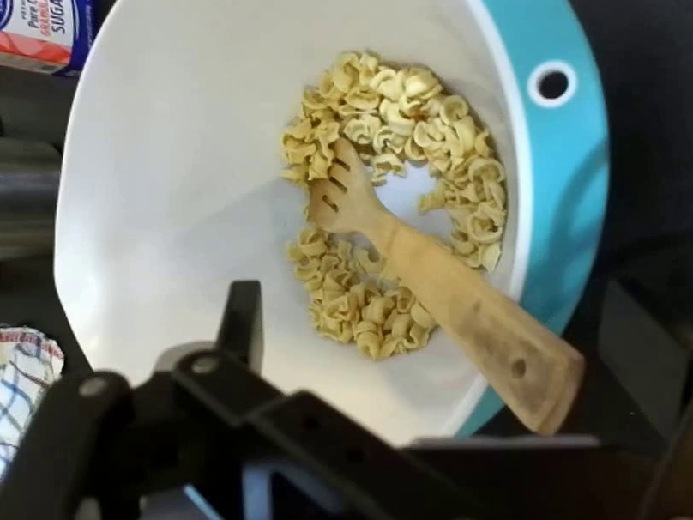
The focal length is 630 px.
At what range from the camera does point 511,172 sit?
360 mm

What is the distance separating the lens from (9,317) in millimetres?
751

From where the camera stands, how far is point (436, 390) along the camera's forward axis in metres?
0.355

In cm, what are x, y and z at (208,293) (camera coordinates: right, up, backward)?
(-9.5, -2.3, -43.0)

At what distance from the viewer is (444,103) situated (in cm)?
37.1

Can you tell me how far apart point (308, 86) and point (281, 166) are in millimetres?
64

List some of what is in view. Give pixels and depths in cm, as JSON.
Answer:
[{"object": "wooden spoon", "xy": [443, 288], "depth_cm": 24.6}]

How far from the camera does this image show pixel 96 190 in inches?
15.47

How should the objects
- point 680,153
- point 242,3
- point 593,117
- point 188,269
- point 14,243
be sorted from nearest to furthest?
point 593,117
point 680,153
point 242,3
point 188,269
point 14,243

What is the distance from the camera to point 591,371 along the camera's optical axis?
1.182ft

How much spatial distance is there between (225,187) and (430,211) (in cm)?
14.3

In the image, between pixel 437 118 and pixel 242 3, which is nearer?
pixel 242 3

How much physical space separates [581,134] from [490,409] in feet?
0.339

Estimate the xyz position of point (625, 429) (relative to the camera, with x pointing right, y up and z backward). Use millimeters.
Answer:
(151, -92, -351)

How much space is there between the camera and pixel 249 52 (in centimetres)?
38.5

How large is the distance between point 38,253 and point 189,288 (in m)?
0.324

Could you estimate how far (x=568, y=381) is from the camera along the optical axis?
0.177 m

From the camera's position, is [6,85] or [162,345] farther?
[6,85]
